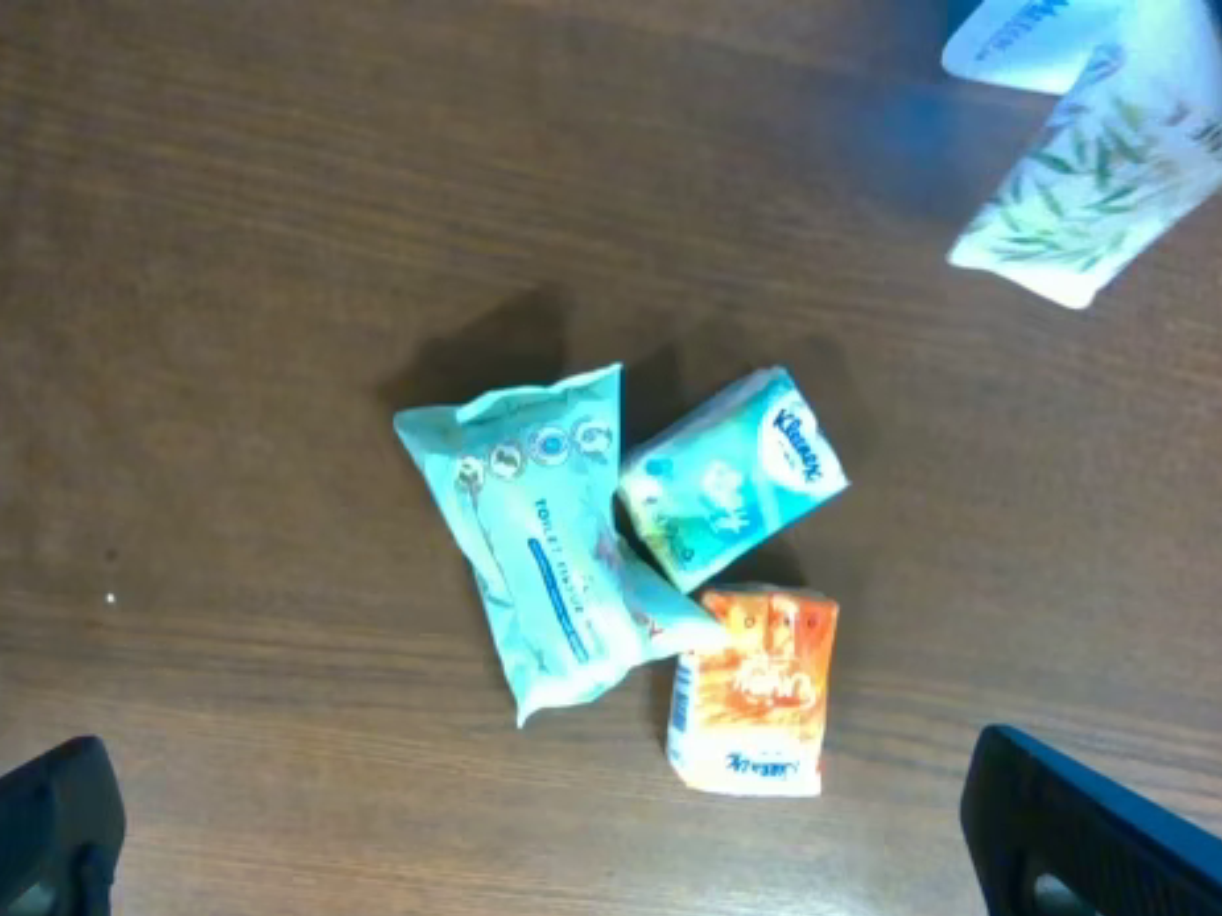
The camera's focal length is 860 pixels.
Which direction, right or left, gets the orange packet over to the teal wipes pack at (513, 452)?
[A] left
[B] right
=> A
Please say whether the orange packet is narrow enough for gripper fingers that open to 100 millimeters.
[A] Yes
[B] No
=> A
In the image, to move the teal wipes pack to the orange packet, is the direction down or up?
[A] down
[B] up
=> A
